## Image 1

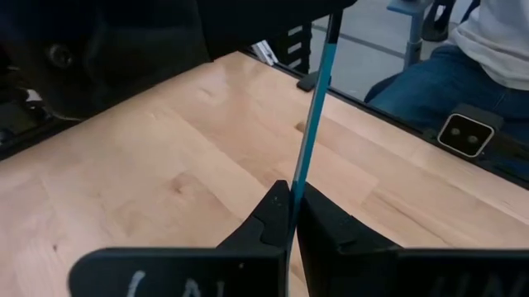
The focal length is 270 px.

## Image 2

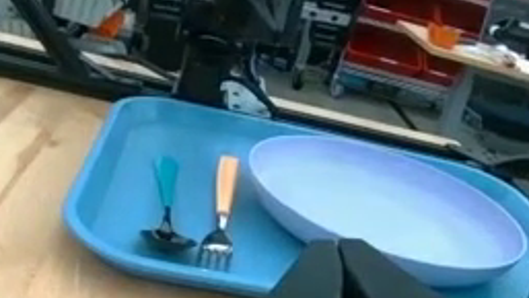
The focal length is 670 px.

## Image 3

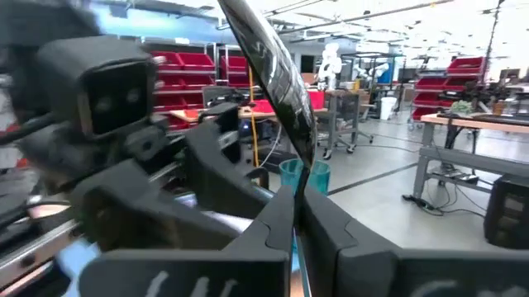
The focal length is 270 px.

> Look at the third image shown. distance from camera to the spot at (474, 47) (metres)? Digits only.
4.881
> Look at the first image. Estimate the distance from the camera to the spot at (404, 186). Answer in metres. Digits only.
0.285
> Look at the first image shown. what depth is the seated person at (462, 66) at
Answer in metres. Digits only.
0.662
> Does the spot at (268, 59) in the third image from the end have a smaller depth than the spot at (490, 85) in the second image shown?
yep
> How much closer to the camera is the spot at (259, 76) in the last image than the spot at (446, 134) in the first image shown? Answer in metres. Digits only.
0.225
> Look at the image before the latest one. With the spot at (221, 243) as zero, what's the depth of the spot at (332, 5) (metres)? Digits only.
0.107
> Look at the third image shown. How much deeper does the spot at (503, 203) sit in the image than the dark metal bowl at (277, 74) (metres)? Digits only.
1.665
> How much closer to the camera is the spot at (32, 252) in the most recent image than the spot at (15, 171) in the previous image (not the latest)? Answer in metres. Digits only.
0.394
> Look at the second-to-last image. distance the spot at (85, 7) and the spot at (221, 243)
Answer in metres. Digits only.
2.519
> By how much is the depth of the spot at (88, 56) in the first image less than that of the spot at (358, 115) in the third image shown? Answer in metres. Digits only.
3.707
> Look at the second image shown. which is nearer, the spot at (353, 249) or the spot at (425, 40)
spot at (353, 249)
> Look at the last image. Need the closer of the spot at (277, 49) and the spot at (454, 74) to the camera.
spot at (277, 49)
